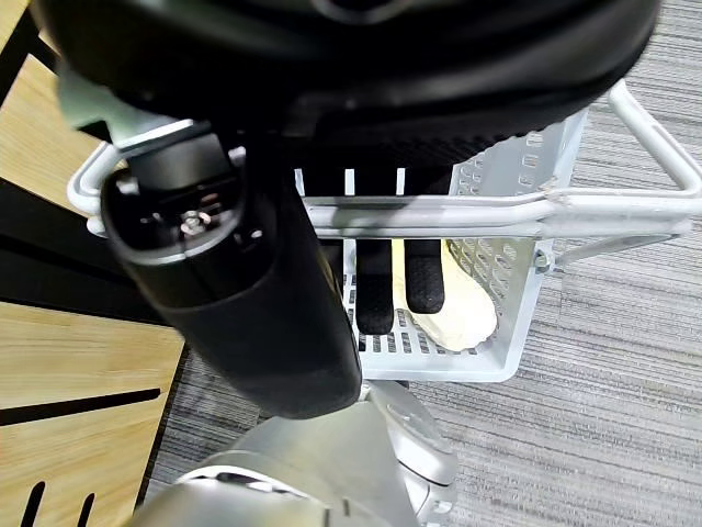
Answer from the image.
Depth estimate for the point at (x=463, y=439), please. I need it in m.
Roughly 0.584 meters from the viewpoint.

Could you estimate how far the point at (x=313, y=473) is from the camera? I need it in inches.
Its depth is about 4.6 inches.

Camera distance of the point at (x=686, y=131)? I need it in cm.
Estimated at 66.6 centimeters.

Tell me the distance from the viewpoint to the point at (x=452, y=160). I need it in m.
Roughly 0.081 meters from the viewpoint.

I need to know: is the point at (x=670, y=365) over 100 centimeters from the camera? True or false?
false

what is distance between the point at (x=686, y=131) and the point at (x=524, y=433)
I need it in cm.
68.2 centimeters or so.

